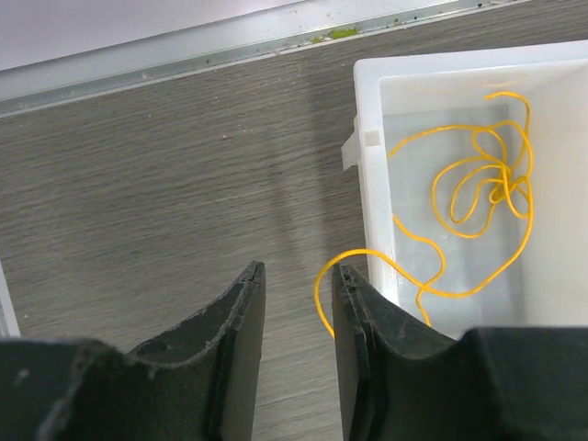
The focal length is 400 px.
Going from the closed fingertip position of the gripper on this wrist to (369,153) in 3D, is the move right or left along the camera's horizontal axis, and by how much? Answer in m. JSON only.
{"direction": "right", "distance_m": 0.030}

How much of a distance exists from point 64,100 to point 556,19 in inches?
12.50

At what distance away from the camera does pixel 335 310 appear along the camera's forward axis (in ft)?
0.42

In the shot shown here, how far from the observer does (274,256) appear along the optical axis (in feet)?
0.84

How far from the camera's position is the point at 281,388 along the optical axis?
26.0 centimetres

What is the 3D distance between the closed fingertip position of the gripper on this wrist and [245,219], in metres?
0.11

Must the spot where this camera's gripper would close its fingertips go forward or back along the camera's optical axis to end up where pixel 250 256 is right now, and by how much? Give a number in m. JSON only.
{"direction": "forward", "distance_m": 0.107}

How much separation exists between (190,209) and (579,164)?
0.22 meters

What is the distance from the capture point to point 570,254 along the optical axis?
0.20m

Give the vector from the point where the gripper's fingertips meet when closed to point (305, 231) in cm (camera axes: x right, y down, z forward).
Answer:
(0.4, -1.1, 10.5)

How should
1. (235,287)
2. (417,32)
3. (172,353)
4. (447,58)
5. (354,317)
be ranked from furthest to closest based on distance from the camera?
(417,32) → (447,58) → (235,287) → (354,317) → (172,353)

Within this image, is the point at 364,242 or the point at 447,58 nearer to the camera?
the point at 447,58

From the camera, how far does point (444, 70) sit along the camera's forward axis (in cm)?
17.3

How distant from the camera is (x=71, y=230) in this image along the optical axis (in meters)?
0.26

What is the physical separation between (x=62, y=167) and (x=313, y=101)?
16.4 centimetres

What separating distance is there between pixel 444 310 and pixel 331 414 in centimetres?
10.1

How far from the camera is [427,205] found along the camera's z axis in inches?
9.87

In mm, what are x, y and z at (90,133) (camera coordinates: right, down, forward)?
(-127, -54, 254)

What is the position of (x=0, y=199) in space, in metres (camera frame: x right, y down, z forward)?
(-0.185, -0.013, 0.256)

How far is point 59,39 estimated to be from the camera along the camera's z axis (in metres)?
0.25

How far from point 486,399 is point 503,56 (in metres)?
0.18

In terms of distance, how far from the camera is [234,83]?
0.823ft

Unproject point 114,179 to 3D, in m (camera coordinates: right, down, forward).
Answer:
(-0.113, -0.026, 0.255)

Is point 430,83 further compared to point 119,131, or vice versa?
point 119,131

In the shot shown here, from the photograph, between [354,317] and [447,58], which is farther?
[447,58]

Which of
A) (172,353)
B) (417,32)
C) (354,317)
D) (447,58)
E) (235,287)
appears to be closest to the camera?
(172,353)
